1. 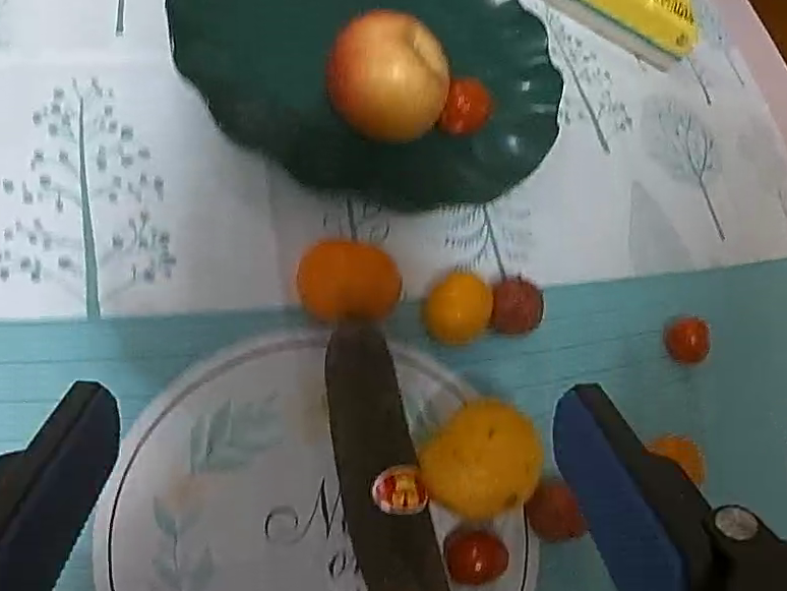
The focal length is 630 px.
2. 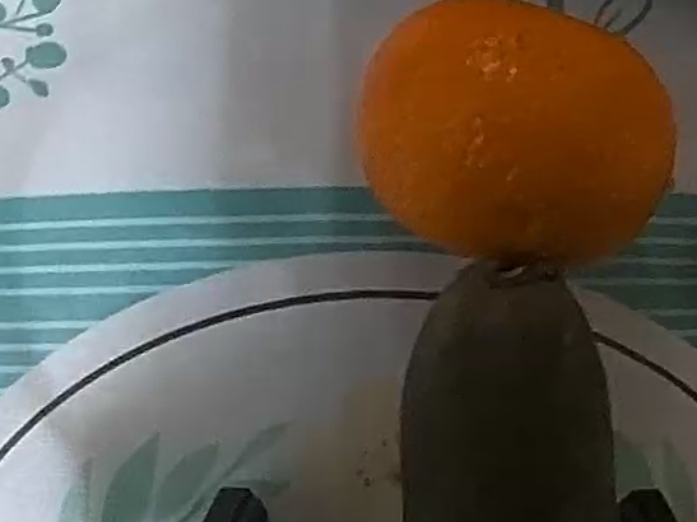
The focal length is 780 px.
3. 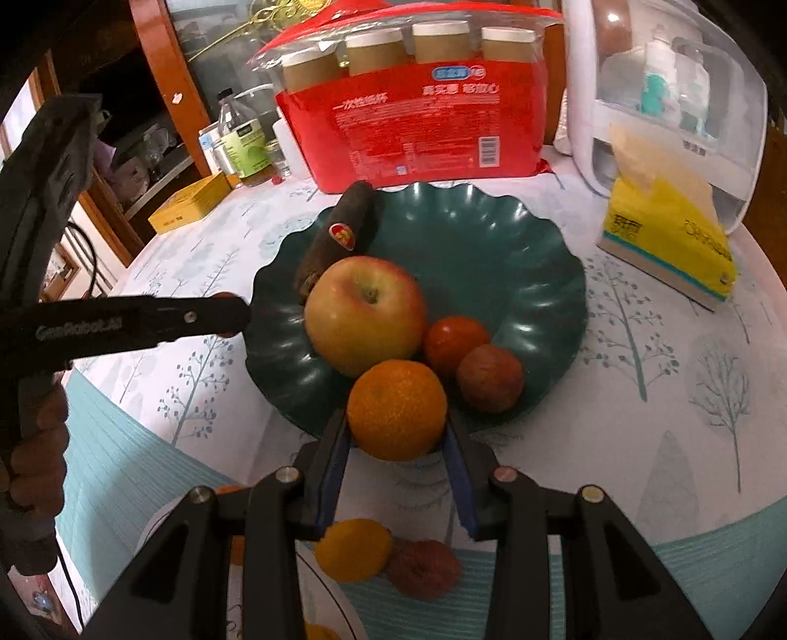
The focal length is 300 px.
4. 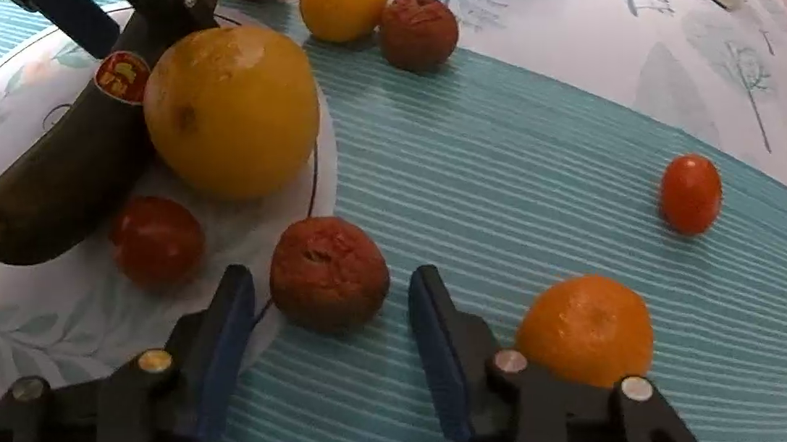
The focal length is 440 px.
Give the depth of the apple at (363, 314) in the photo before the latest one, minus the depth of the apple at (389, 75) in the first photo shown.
-14.9 centimeters

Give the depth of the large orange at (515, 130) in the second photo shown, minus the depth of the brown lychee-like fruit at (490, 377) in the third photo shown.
-3.7 centimeters

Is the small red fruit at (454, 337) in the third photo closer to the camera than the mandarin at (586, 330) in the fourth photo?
nope

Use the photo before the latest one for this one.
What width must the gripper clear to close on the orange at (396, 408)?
about 3.8 centimeters

